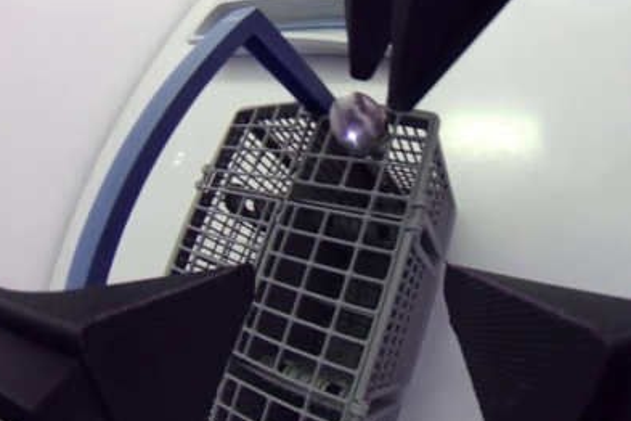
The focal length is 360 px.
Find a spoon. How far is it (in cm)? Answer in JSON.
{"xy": [357, 121], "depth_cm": 18.4}
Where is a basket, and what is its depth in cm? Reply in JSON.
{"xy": [323, 286], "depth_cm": 18.0}
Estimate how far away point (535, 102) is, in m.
0.305
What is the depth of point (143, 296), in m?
0.054
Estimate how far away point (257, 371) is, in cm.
16.2
